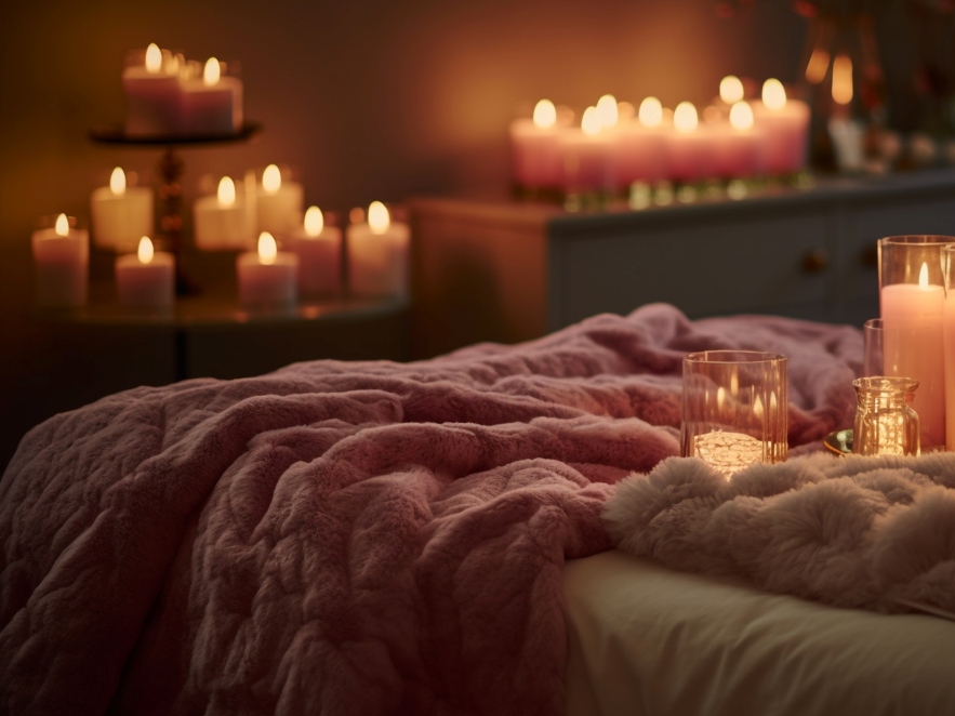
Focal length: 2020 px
- Estimate the camera's range to the pink wax candle @ [61, 265]. A rough figure will do.
- Approx. 8 ft.
- Exceeds 0.3 ft in width: the pink wax candle @ [61, 265]?
- No.
